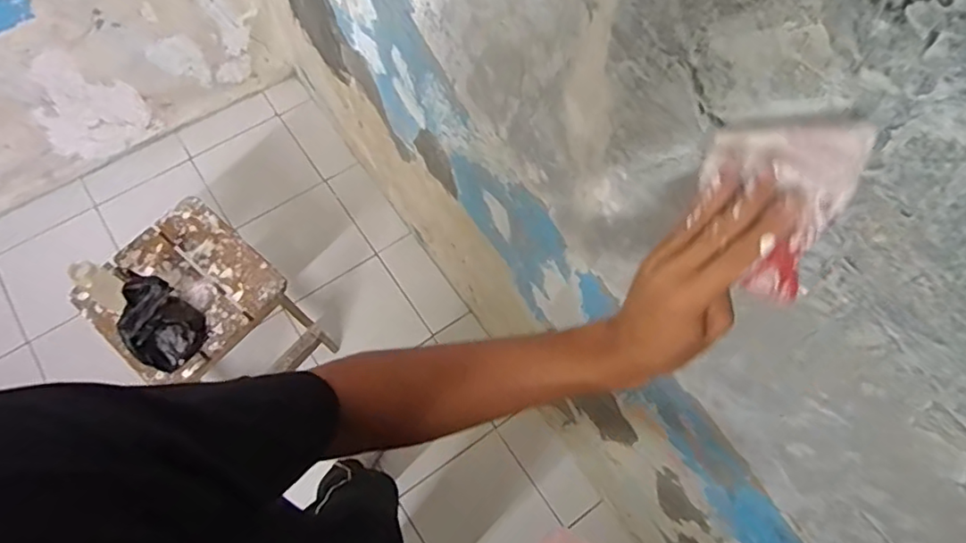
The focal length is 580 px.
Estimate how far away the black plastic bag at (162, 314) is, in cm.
102.4
